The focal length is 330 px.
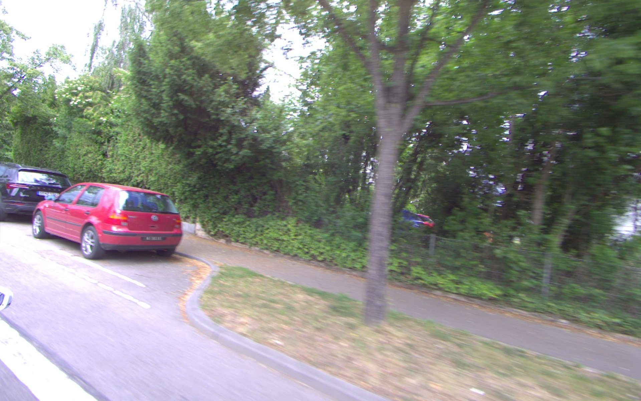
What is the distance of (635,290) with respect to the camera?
5.27 metres

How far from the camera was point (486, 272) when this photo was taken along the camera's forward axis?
683 centimetres

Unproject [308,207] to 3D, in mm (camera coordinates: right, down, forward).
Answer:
(-374, -61, 8921)

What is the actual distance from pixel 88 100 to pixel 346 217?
41.2 feet

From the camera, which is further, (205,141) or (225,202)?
(225,202)

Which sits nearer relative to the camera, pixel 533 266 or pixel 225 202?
pixel 533 266

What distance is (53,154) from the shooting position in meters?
16.4

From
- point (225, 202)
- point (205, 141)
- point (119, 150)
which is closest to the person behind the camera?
point (205, 141)

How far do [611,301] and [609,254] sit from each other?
81 centimetres

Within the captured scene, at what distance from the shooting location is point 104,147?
13497 mm

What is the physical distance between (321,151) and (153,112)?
4295mm

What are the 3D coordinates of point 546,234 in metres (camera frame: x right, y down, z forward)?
(4.88, 0.51, 7.16)

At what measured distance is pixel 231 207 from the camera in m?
10.1

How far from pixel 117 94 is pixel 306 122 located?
1199cm

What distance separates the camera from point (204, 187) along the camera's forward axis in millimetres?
10798

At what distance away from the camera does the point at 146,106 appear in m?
8.03

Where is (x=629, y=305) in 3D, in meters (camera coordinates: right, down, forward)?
(4.99, 1.49, 5.34)

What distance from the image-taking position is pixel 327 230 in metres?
8.40

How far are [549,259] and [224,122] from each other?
25.6ft

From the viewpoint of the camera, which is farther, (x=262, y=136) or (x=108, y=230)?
(x=262, y=136)

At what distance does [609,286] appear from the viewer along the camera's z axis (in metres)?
6.51

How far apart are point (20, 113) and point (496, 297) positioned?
2284cm

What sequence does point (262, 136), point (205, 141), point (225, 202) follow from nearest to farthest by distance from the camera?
point (262, 136), point (205, 141), point (225, 202)
